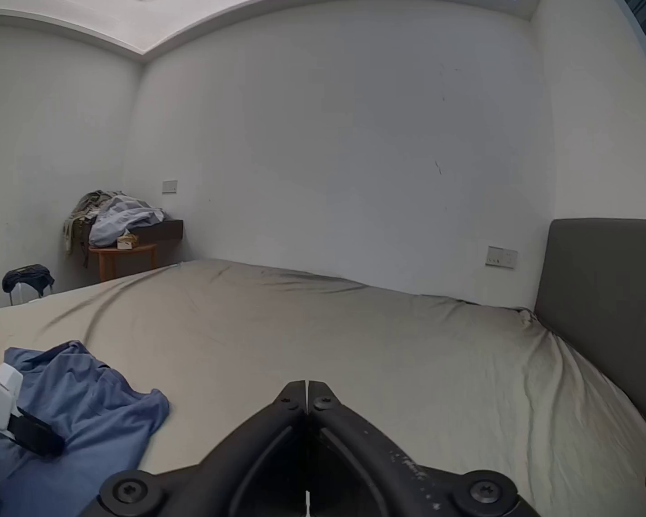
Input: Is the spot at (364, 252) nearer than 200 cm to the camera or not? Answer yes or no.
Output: Yes
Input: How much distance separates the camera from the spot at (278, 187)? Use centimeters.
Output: ~142.0 cm
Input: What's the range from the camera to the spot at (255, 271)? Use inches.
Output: ~54.6 in
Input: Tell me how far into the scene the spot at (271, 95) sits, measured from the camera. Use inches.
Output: ~53.8 in
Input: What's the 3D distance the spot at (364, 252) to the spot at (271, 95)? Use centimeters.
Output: ~111.0 cm
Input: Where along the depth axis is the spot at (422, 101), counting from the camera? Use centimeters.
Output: ~113.3 cm
